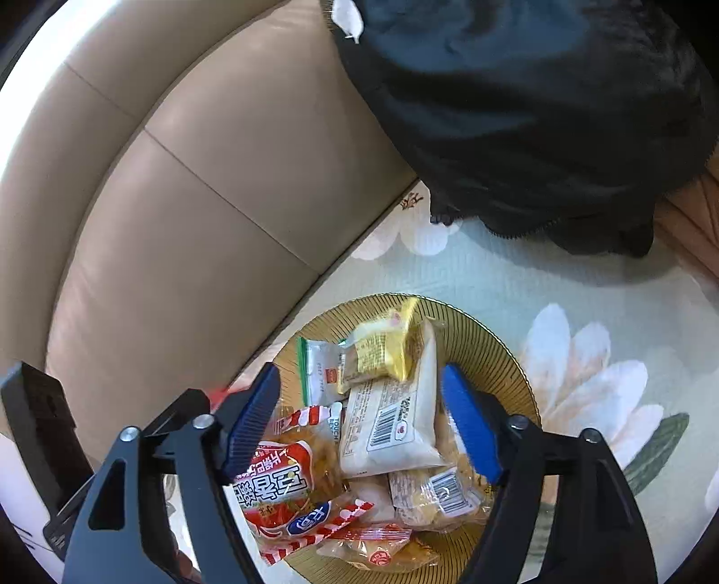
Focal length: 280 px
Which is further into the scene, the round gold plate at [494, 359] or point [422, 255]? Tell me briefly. Point [422, 255] lies farther out.
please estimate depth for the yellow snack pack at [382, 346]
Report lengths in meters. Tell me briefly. That's 0.194 metres.
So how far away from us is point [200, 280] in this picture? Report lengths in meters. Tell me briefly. 0.295 metres or so.
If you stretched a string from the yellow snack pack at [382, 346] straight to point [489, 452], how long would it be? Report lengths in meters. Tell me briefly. Roughly 0.133 metres.
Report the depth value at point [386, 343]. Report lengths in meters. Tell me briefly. Approximately 0.192 metres.
